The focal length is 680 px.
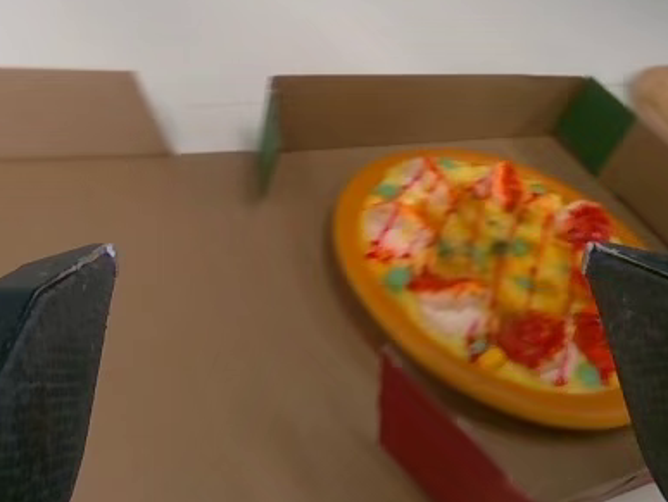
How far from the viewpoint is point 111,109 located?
30.6cm

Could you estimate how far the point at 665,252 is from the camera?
1.253 feet

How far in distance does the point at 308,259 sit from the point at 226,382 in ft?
0.25

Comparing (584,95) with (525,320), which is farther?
(584,95)

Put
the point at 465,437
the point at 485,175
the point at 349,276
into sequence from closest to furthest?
the point at 465,437, the point at 349,276, the point at 485,175

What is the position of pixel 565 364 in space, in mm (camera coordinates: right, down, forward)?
(90, 44, 276)

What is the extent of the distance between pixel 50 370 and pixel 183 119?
29.0 cm

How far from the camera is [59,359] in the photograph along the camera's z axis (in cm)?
7.8

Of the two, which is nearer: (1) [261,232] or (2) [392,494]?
(2) [392,494]

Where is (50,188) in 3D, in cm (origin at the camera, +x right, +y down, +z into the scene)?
(-12.2, -2.7, 28.8)

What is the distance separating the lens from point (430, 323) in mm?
273

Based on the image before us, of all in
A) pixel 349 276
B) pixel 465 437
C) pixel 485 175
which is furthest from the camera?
pixel 485 175

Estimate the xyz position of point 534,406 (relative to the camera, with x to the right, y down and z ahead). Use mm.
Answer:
(72, 56, 257)

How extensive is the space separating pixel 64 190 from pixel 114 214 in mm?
26

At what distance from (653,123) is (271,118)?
30.4 cm

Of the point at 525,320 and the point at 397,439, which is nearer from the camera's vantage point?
the point at 397,439

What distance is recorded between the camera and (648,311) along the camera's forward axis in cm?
8.9

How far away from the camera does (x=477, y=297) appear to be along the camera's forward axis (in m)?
0.29

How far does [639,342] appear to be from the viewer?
0.300 feet

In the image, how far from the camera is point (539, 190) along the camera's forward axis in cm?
36.0

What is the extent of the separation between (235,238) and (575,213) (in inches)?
6.68

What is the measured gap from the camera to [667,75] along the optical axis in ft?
1.85

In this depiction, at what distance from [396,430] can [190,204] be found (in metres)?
0.14
